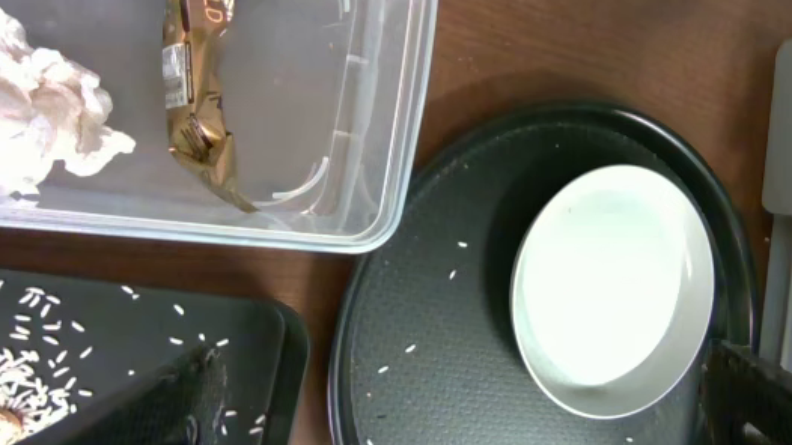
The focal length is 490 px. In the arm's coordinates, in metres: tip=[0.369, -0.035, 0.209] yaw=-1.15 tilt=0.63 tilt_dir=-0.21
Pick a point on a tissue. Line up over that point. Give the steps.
Tissue: pixel (47, 99)
Going straight down, the gripper lands at: (325, 263)
Error right in the image ≈ -0.122 m
Error up in the image ≈ 0.079 m
Image right, in the arm's axes = (cos(yaw), sin(yaw)) = (cos(-1.15), sin(-1.15)) = (0.408, -0.913)
Image up, in the arm's axes = (-sin(yaw), cos(yaw)) = (0.913, 0.408)
Move = error right × image right + error up × image up = -0.122 × (0.408, -0.913) + 0.079 × (0.913, 0.408) = (0.022, 0.144) m
New position = tip + move = (0.369, -0.035) + (0.022, 0.144) = (0.391, 0.109) m
Distance to move = √(0.022² + 0.144²) = 0.146 m
Already lined up (within 0.02 m)? 0.146 ≥ 0.02, so no
